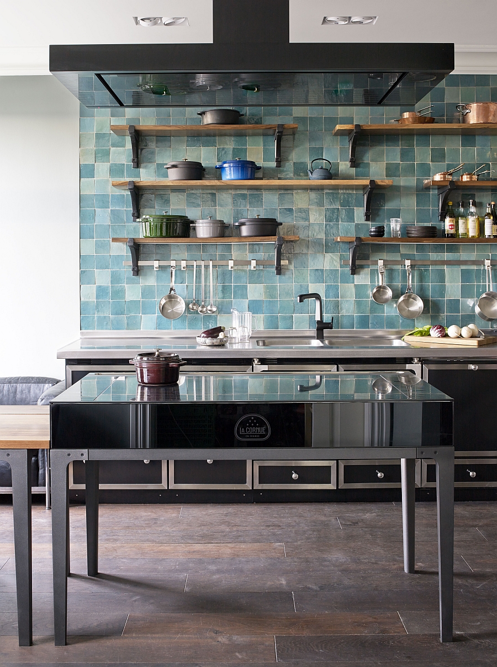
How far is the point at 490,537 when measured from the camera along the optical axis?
116 inches

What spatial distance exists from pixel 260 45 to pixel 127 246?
2242 mm

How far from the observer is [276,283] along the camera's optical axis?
13.6ft

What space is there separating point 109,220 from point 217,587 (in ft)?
8.55

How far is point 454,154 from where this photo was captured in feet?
13.5

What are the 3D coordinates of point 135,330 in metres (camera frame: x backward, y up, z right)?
(-4.14, 0.02, -0.79)

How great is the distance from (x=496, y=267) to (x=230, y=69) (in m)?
2.81

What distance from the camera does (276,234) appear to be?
4004 millimetres

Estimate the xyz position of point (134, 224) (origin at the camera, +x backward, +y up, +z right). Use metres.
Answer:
(-4.11, 0.76, -0.79)

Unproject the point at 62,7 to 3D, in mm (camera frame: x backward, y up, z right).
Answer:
(-3271, 1793, -1024)

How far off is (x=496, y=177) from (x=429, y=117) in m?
0.66

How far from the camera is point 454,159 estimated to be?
13.5 feet

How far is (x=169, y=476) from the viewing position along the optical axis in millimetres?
3412

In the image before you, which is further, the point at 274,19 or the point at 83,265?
the point at 83,265

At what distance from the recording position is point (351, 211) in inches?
162

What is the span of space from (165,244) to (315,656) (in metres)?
2.86

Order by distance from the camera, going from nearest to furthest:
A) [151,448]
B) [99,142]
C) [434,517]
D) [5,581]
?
[151,448]
[5,581]
[434,517]
[99,142]

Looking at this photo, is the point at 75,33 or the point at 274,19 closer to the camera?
the point at 274,19

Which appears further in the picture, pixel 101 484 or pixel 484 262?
pixel 484 262

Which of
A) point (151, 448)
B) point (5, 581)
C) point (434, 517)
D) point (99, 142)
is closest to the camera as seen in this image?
point (151, 448)

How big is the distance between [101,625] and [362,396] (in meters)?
1.26

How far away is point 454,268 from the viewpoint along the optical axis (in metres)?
4.15

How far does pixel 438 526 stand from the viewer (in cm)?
197
